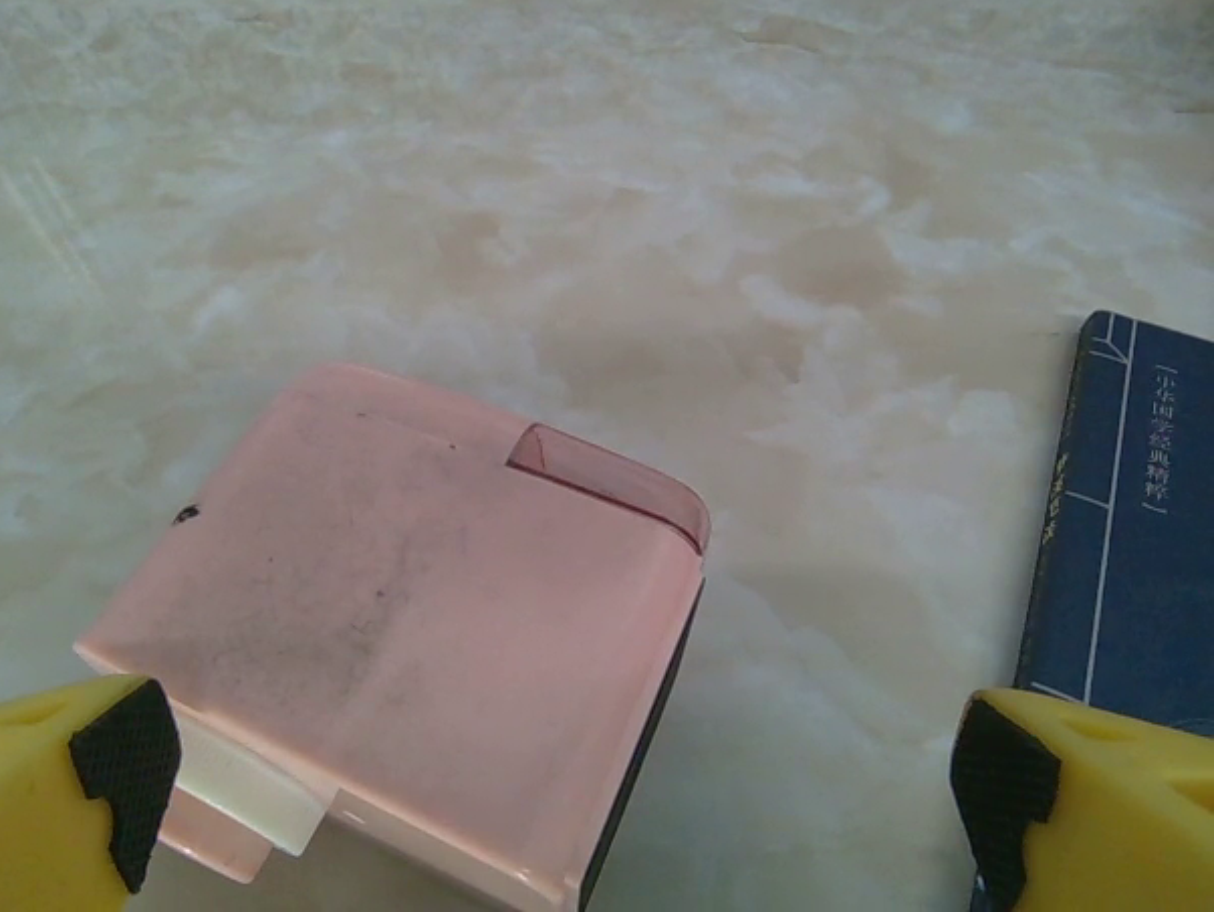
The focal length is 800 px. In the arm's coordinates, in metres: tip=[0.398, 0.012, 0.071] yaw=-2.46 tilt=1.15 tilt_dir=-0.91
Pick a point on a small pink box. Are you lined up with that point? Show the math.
Small pink box: at (410, 650)
Spot straight below the gripper: (561, 734)
Offset right in the image ≈ -0.020 m
Offset up in the image ≈ 0.011 m
Image right, in the arm's axes = (cos(yaw), sin(yaw)) = (cos(-2.46), sin(-2.46)) = (-0.777, -0.630)
Image up, in the arm's axes = (-sin(yaw), cos(yaw)) = (0.630, -0.777)
Move = offset right × image right + offset up × image up = -0.020 × (-0.777, -0.630) + 0.011 × (0.630, -0.777) = (0.022, 0.004) m
Target = tip + move = (0.398, 0.012) + (0.022, 0.004) = (0.420, 0.016) m
Distance to move = √(0.022² + 0.004²) = 0.022 m
Lined up (within 0.02 m)? 0.022 ≥ 0.02, so no
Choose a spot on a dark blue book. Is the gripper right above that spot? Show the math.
Dark blue book: at (1134, 529)
Spot straight below the gripper: (561, 734)
Offset right in the image ≈ 0.125 m
Offset up in the image ≈ 0.060 m
Image right, in the arm's axes = (cos(yaw), sin(yaw)) = (cos(-2.46), sin(-2.46)) = (-0.777, -0.630)
Image up, in the arm's axes = (-sin(yaw), cos(yaw)) = (0.630, -0.777)
Move = offset right × image right + offset up × image up = 0.125 × (-0.777, -0.630) + 0.060 × (0.630, -0.777) = (-0.059, -0.125) m
Target = tip + move = (0.398, 0.012) + (-0.059, -0.125) = (0.339, -0.113) m
Distance to move = √((-0.059)² + (-0.125)²) = 0.138 m
Lined up (within 0.02 m)? 0.138 ≥ 0.02, so no
